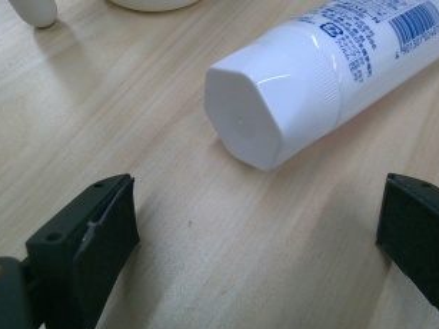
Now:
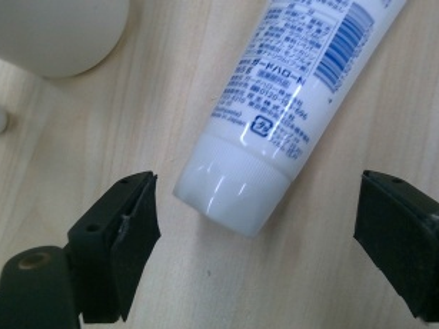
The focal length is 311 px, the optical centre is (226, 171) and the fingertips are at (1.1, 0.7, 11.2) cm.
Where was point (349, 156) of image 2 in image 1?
[393, 151]
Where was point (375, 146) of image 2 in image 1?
[422, 151]
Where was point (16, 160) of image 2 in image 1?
[33, 55]
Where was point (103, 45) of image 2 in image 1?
out of view
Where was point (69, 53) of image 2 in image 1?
out of view
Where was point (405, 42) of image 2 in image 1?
out of view
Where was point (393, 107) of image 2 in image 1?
out of view
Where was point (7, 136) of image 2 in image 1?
[44, 33]
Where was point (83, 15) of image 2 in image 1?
out of view
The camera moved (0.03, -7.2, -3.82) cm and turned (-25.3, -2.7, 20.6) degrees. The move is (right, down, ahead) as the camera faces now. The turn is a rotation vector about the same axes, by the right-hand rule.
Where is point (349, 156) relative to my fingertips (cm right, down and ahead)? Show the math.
Same point in image 1: (393, 151)
Lens distortion: small
With the camera's turn undone = (393, 151) rotated by (25.3, 2.7, -20.6) degrees = (397, -81)
Disparity in y = -81 − 156 = -237 px
Pixels from centre = -81 − 171 = -252 px
Depth = (focal length × move down − pixels from centre × move ahead) ÷ disparity = (311 × (-7.2) − (-252) × (-3.82)) ÷ (-237) = (-2239.2 − 962.64) ÷ (-237) = -3201.84 ÷ (-237) = 13.5 cm
Right of the camera = (x − centre x) × depth ÷ focal length = (349 − 226) × 13.5 ÷ 311 = 5.3 cm
Down from the camera = (y − centre y) × depth ÷ focal length = (156 − 171) × 13.5 ÷ 311 = -0.7 cm
From the fingertips = (right, down, depth) − fingertips = (5.3, -0.7, 13.5) − (1.1, 0.7, 11.2) = (4.2, -1.4, 2.3) cm
If I closed now, would that point be between the fingertips? no
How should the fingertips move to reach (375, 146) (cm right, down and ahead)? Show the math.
Same point in image 1: (422, 151)
Lens distortion: small
With the camera's turn undone = (422, 151) rotated by (25.3, 2.7, -20.6) degrees = (434, -96)
Disparity in y = -96 − 146 = -242 px
Pixels from centre = -96 − 171 = -267 px
Depth = (focal length × move down − pixels from centre × move ahead) ÷ disparity = (311 × (-7.2) − (-267) × (-3.82)) ÷ (-242) = (-2239.2 − 1019.94) ÷ (-242) = -3259.14 ÷ (-242) = 13.5 cm
Right of the camera = (x − centre x) × depth ÷ focal length = (375 − 226) × 13.5 ÷ 311 = 6.5 cm
Down from the camera = (y − centre y) × depth ÷ focal length = (146 − 171) × 13.5 ÷ 311 = -1.1 cm
From the fingertips = (right, down, depth) − fingertips = (6.5, -1.1, 13.5) − (1.1, 0.7, 11.2) = (5.4, -1.8, 2.3) cm
If I closed now, would that point be between the fingertips? no
